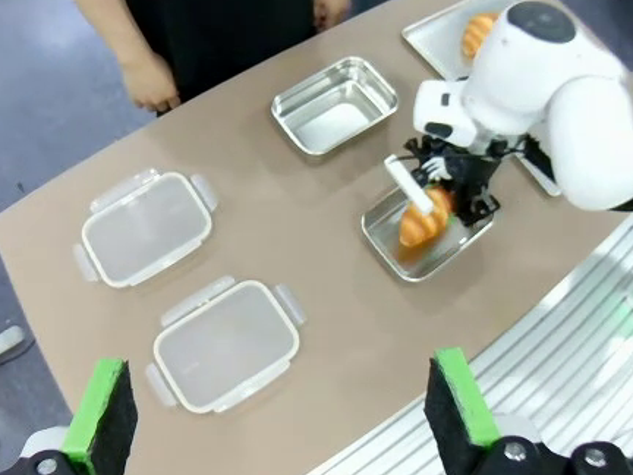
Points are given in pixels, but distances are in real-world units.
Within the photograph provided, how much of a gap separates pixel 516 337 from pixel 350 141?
450 mm

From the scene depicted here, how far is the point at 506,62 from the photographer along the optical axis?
47.4 cm

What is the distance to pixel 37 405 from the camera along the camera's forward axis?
146.7 cm

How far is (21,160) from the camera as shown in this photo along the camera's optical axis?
1.773 m

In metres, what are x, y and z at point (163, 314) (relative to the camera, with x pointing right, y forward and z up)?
(-0.219, 0.737, -0.112)

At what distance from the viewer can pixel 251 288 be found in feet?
2.483

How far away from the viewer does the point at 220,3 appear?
2.638ft

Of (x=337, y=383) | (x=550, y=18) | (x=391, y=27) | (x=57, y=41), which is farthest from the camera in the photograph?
(x=57, y=41)

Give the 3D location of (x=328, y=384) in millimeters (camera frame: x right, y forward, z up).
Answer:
(19, 715, -203)

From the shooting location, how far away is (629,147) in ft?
1.460

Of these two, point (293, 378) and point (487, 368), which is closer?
point (293, 378)

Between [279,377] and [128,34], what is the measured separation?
561 millimetres

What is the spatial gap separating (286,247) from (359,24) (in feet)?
1.516

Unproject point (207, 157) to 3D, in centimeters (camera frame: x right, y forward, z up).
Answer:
(-17.3, 82.8, 12.7)

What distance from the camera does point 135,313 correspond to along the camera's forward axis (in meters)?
0.735

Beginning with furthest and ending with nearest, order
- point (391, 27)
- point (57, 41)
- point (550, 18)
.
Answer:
1. point (57, 41)
2. point (391, 27)
3. point (550, 18)

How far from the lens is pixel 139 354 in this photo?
2.348 ft

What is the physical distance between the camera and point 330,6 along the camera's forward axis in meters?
0.950

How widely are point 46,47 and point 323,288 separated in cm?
189.0

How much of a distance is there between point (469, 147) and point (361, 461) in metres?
0.522

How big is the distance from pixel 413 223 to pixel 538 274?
244 mm

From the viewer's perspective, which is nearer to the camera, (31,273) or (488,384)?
(31,273)
